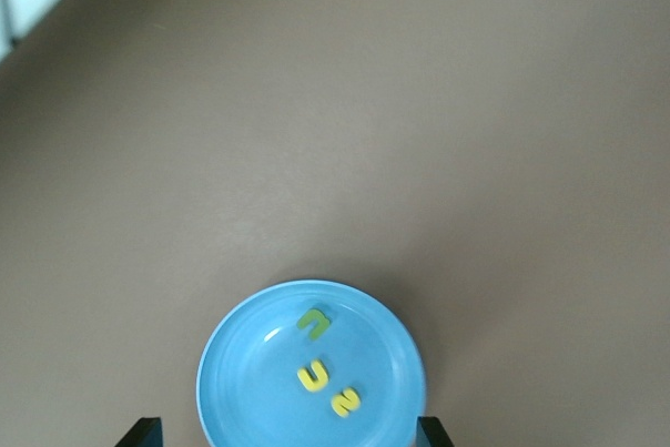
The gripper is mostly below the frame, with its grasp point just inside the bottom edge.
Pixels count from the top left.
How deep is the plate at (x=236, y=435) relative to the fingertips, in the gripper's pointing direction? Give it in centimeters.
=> That'd be 21.2 cm.
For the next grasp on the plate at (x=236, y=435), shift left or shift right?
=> I'm going with left.
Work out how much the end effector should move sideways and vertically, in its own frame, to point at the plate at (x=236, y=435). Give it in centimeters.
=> Go 6.4 cm left and 11.2 cm down.
